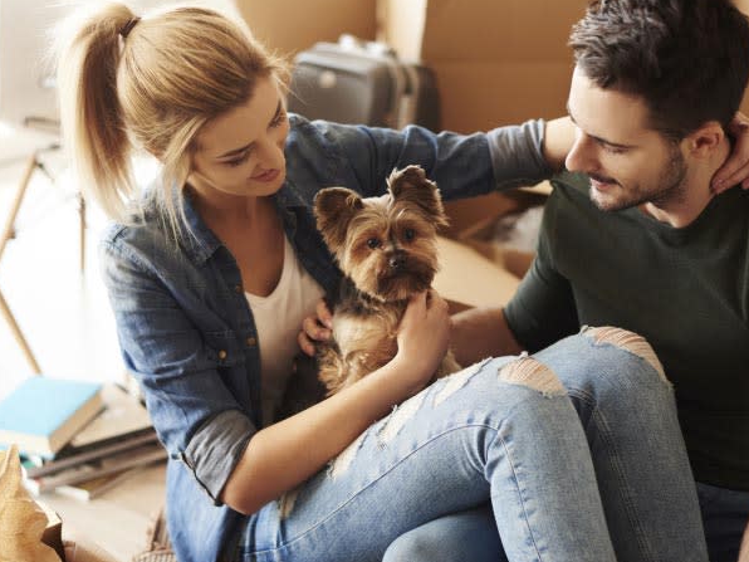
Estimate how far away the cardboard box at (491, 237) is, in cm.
273.0
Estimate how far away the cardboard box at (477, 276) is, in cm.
246.5
